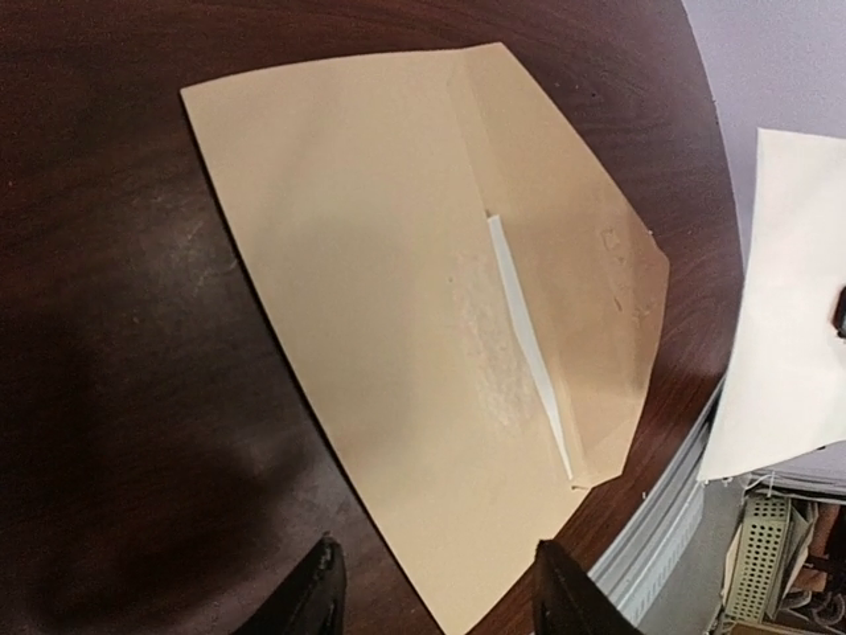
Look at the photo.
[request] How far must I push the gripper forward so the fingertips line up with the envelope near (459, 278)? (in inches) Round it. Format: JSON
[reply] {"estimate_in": 3}
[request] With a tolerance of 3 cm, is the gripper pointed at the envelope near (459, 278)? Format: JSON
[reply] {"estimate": false}
